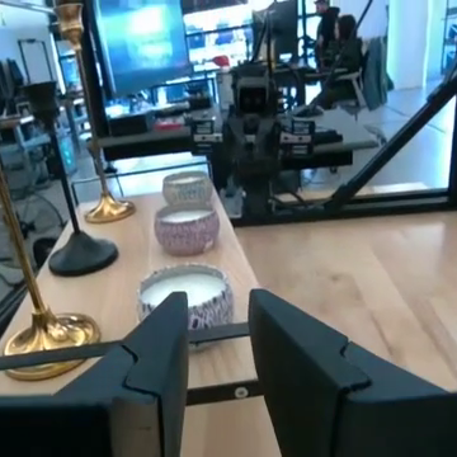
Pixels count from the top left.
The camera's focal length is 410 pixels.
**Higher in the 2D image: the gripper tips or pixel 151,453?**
The gripper tips are higher in the 2D image.

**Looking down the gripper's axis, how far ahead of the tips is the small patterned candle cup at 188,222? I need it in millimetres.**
Still 252 mm.

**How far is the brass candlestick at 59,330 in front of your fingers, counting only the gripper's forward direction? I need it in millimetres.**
That'd be 137 mm.

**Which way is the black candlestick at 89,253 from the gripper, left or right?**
The black candlestick at 89,253? left.

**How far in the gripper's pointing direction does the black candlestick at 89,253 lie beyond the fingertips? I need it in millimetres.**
Around 261 mm to go.

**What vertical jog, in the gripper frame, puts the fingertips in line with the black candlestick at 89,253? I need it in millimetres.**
Shift 95 mm down.

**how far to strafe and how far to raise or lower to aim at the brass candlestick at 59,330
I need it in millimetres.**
Correction is 89 mm left and 99 mm down.

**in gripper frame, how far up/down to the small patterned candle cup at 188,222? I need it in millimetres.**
It's 62 mm down in the gripper's frame.

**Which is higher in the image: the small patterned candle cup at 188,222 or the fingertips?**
The small patterned candle cup at 188,222 is higher in the image.

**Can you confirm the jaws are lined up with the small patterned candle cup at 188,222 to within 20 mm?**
Nope.

